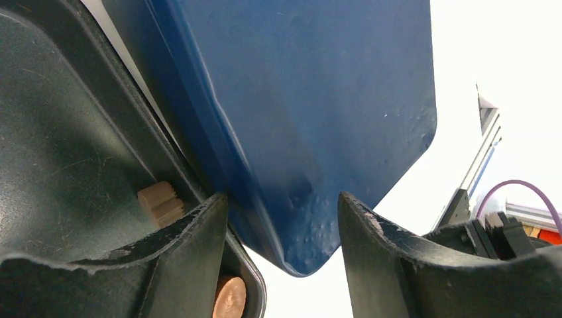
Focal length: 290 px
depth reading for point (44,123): 126 millimeters
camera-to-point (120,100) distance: 130 millimeters
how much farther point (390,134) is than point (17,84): 79 millimeters
